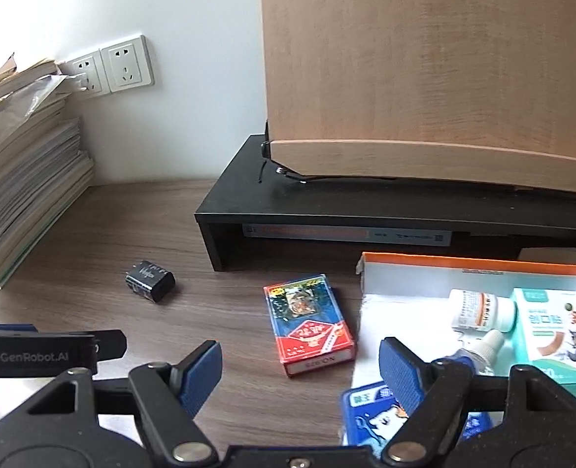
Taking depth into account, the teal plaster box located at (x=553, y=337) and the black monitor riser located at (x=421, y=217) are 15.4 cm apart.
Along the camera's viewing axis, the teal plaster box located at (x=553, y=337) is 22.5 cm out.
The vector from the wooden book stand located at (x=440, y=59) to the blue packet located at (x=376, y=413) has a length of 30.6 cm.
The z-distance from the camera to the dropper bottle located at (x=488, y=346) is 24.1 cm.
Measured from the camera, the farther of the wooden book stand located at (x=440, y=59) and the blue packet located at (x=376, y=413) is the wooden book stand.
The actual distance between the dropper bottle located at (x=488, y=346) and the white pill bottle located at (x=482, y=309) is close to 3.5 cm.
